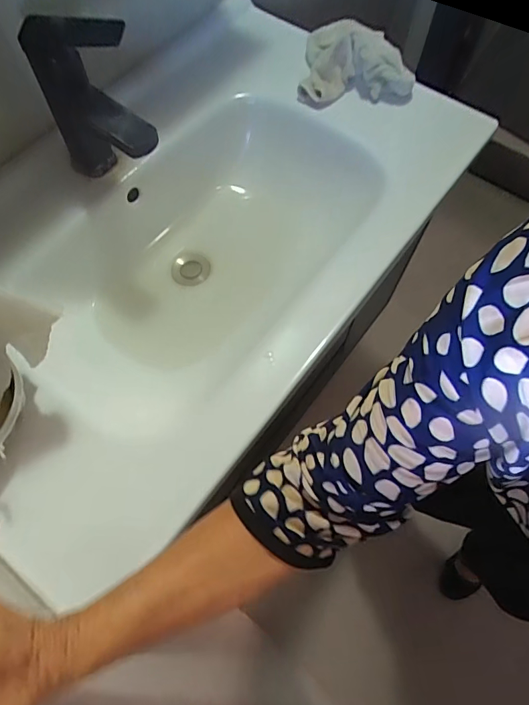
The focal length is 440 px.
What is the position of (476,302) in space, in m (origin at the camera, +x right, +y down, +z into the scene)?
(0.104, -0.025, 0.214)

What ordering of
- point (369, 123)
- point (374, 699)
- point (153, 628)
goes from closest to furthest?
point (153, 628) → point (369, 123) → point (374, 699)

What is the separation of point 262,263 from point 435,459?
54.8cm

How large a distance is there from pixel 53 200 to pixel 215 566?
0.55 m

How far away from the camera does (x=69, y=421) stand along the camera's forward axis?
45.9cm

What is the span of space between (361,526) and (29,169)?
0.60 m

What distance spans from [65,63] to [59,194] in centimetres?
18.3

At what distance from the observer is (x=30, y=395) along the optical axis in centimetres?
45.9

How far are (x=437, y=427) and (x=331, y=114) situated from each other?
565 millimetres

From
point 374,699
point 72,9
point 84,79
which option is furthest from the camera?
point 374,699

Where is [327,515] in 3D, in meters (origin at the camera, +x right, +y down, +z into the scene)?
(0.044, 0.114, 0.304)

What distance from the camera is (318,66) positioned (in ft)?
2.17

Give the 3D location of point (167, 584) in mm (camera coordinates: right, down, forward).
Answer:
(-62, 147, 275)

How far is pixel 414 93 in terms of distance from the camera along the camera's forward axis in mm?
648

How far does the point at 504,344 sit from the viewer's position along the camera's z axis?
199 mm

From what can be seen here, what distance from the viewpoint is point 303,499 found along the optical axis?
0.996 ft

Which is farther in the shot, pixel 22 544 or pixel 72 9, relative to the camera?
pixel 72 9

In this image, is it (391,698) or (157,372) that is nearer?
(157,372)

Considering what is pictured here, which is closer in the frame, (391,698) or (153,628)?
(153,628)

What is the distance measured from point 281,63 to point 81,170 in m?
0.41

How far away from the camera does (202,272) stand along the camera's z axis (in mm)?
686

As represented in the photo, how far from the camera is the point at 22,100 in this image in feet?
1.96

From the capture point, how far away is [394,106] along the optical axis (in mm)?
657
